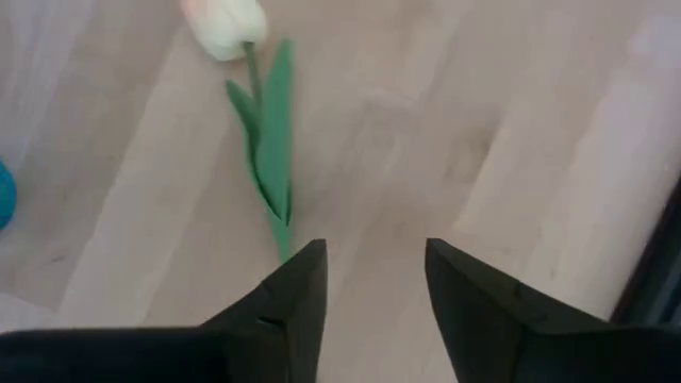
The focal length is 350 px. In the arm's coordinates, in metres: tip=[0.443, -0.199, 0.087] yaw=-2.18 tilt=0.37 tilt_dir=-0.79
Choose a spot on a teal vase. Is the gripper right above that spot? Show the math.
Teal vase: at (7, 187)
Spot straight below the gripper: (350, 228)
Gap right in the image ≈ -0.183 m
Gap up in the image ≈ 0.021 m
Image right, in the arm's axes = (cos(yaw), sin(yaw)) = (cos(-2.18), sin(-2.18)) = (-0.572, -0.820)
Image up, in the arm's axes = (-sin(yaw), cos(yaw)) = (0.820, -0.572)
Move = gap right × image right + gap up × image up = -0.183 × (-0.572, -0.820) + 0.021 × (0.820, -0.572) = (0.122, 0.138) m
Target = tip + move = (0.443, -0.199) + (0.122, 0.138) = (0.565, -0.061) m
Distance to move = √(0.122² + 0.138²) = 0.184 m
Lined up (within 0.02 m)? 0.184 ≥ 0.02, so no
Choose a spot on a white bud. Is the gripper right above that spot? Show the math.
White bud: at (228, 21)
Spot straight below the gripper: (350, 228)
Gap right in the image ≈ -0.061 m
Gap up in the image ≈ 0.100 m
Image right, in the arm's axes = (cos(yaw), sin(yaw)) = (cos(-2.18), sin(-2.18)) = (-0.572, -0.820)
Image up, in the arm's axes = (-sin(yaw), cos(yaw)) = (0.820, -0.572)
Move = gap right × image right + gap up × image up = -0.061 × (-0.572, -0.820) + 0.100 × (0.820, -0.572) = (0.117, -0.007) m
Target = tip + move = (0.443, -0.199) + (0.117, -0.007) = (0.560, -0.206) m
Distance to move = √(0.117² + (-0.007)²) = 0.117 m
Lined up (within 0.02 m)? 0.117 ≥ 0.02, so no
